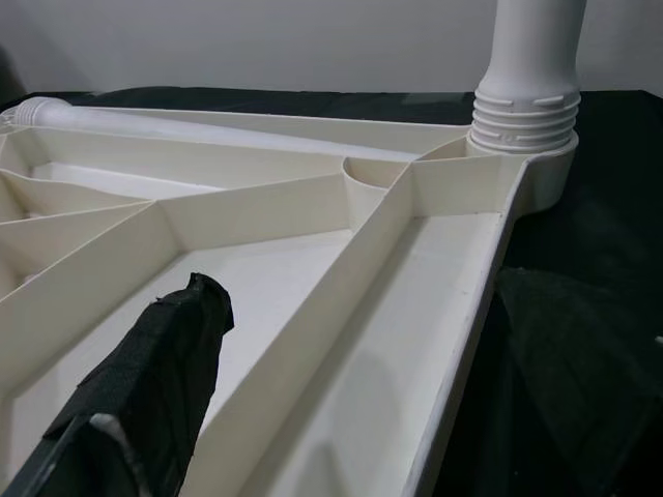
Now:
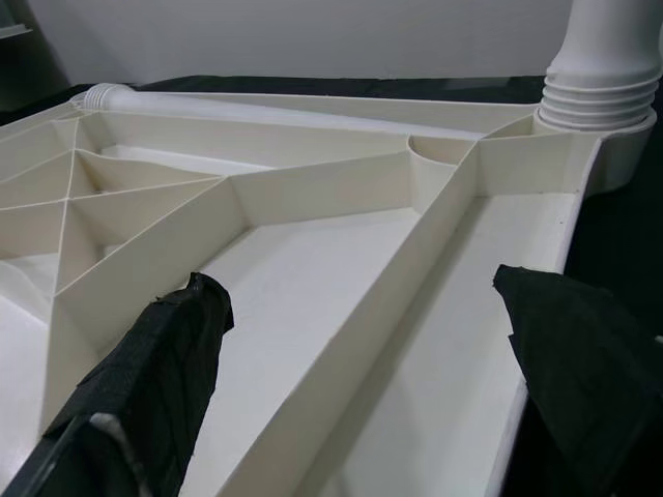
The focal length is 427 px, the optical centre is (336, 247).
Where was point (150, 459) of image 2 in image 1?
on the gripper
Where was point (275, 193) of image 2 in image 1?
[208, 216]
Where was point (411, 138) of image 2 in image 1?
[347, 160]
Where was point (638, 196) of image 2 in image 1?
[568, 215]
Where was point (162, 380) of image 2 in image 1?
on the gripper
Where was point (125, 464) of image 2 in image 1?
on the gripper
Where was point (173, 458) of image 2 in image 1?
on the gripper
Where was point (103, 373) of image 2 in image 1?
on the gripper
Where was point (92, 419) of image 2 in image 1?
on the gripper
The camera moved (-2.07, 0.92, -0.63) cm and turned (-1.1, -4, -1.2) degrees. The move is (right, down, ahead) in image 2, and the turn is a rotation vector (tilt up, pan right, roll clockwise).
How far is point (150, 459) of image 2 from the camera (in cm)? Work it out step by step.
In image 1: it moves with the camera, so can't triangulate
Depth by eye: about 6.5 cm
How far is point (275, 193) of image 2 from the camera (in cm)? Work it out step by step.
In image 1: (208, 216)
Lens distortion: small
With the camera's turn undone = (208, 216) rotated by (1.1, 4, 1.2) degrees = (240, 206)
Parallax in x = 240 - 275 = -35 px
Pixels from centre = 240 - 336 = -96 px
Depth = (focal length * move right - pixels from centre * move ahead) / parallax = (427 * (-2.07) - (-96) * (-0.63)) / (-35) = (-883.89 - 60.48) / (-35) = -944.37 / (-35) = 27.0 cm
